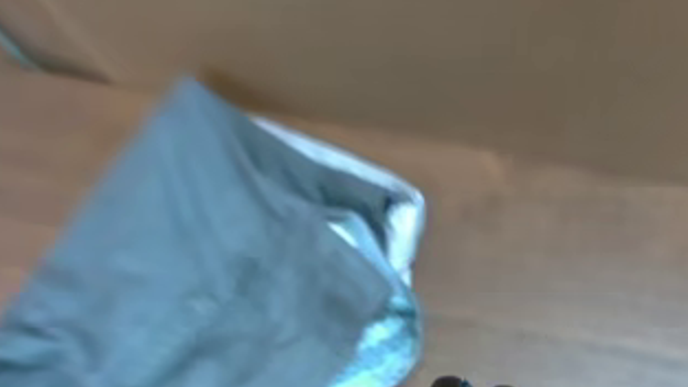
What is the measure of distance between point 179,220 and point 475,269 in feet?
0.765

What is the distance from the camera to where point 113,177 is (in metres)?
0.566

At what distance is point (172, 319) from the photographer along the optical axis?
503 millimetres

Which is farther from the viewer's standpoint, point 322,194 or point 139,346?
point 322,194

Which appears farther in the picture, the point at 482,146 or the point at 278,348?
the point at 482,146

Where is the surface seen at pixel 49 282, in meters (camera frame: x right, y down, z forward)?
(-0.198, 0.060, 0.538)

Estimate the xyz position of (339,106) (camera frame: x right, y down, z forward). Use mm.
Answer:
(-2, -79, 653)

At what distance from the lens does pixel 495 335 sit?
558 millimetres

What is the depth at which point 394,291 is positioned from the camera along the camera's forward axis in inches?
18.31

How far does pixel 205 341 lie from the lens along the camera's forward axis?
1.665ft

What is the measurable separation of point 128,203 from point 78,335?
0.096 m

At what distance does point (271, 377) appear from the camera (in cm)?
48.1

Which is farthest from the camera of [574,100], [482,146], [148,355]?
[482,146]

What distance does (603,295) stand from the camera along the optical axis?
21.98 inches

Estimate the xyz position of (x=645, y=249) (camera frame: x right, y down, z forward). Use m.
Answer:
(0.253, 0.048, 0.572)

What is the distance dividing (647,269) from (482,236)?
0.141 m

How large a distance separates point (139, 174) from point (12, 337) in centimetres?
13.2

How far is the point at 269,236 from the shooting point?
1.671 feet

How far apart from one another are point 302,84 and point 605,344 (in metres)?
0.335

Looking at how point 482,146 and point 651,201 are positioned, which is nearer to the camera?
point 651,201

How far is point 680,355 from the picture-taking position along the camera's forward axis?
1.724ft

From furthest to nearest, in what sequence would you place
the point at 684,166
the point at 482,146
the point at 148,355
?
the point at 482,146, the point at 684,166, the point at 148,355

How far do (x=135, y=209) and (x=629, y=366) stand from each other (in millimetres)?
384
